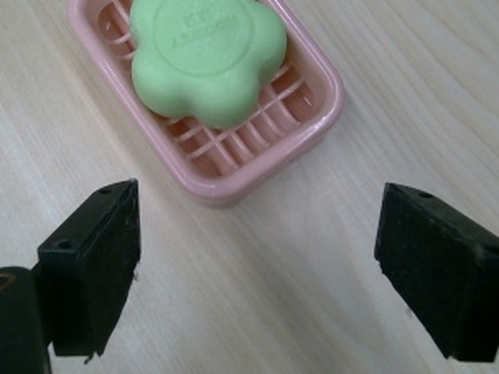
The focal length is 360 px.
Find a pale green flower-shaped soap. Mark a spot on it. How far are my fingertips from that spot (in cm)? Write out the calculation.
Where the fingertips would meet: at (251, 196), depth ≈ 11.2 cm
Pale green flower-shaped soap: at (209, 35), depth ≈ 13.7 cm
Forward = object depth - fingertip depth = 13.7 - 11.2 = 2.5 cm
Right of the fingertips ≈ -1.4 cm
Down from the fingertips ≈ -6.0 cm
Distance = sqrt(forward^2 + right^2 + down^2) = sqrt(2.5^2 + (-1.4)^2 + (-6.0)^2) = 6.6 cm
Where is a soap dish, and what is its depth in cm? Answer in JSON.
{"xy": [219, 162], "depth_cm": 16.7}
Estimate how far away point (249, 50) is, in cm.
13.7
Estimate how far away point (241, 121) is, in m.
0.145
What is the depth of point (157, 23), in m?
0.138
